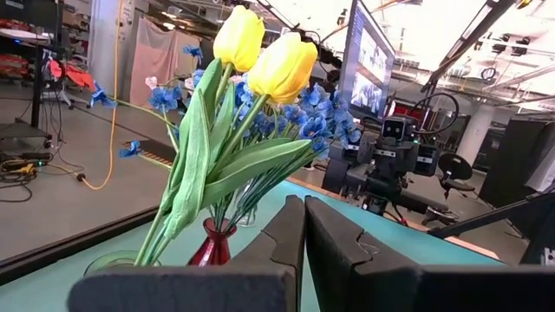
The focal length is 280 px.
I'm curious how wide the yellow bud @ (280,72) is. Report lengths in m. 0.034 m
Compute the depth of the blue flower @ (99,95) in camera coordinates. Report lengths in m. 0.293 m
